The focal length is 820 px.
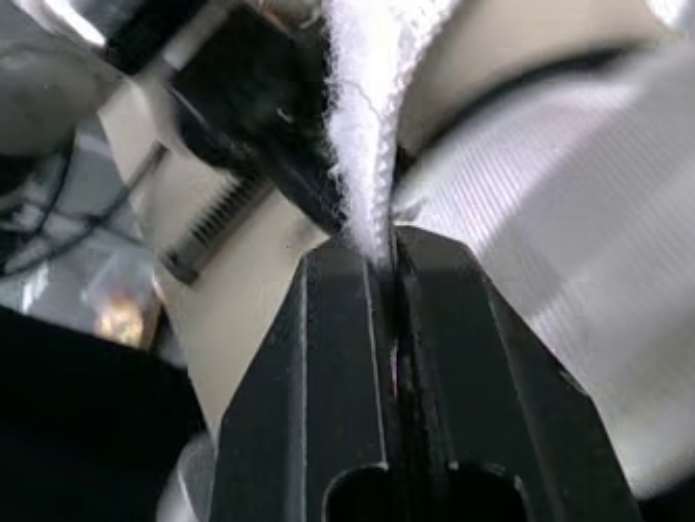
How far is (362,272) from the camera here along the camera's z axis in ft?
0.273

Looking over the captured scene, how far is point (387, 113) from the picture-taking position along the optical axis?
83mm

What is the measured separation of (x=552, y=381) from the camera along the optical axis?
7.2cm

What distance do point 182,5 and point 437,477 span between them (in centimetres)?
17.3

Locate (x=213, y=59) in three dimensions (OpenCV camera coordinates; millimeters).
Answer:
(-38, -57, 226)

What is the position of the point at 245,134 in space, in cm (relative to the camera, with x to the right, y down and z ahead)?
(-3.0, -3.7, 23.3)

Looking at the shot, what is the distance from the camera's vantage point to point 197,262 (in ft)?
1.131

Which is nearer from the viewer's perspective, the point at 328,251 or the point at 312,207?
the point at 328,251

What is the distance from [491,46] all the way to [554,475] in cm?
21.5

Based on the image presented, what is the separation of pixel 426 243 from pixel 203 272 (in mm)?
267

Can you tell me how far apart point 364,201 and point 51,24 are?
14.6 cm

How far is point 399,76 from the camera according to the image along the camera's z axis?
8.2cm

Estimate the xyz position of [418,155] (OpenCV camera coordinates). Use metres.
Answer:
(0.022, -0.034, 0.258)

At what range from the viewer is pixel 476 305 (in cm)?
7.8

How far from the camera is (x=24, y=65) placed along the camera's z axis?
0.291 m

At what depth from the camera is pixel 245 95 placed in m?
0.227

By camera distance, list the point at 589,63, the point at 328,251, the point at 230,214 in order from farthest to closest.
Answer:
the point at 230,214, the point at 589,63, the point at 328,251

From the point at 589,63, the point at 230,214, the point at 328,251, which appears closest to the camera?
the point at 328,251

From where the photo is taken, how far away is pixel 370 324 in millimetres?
75

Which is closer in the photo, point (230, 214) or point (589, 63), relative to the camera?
point (589, 63)

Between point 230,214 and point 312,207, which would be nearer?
point 312,207
